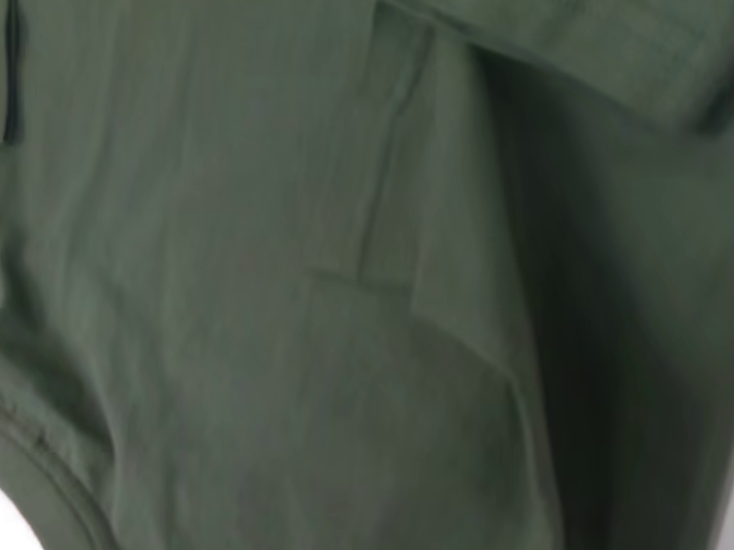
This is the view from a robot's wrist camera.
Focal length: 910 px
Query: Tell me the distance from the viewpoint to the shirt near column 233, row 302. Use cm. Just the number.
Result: 29.9
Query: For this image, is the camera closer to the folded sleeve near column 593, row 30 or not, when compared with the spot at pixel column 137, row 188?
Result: yes
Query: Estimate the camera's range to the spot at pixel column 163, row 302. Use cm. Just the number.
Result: 31.9
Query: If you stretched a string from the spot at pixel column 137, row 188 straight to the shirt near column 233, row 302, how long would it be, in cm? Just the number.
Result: 6.6
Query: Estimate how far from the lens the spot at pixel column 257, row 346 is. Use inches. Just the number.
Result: 11.5
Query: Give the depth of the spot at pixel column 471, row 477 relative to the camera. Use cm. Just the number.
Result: 24.4
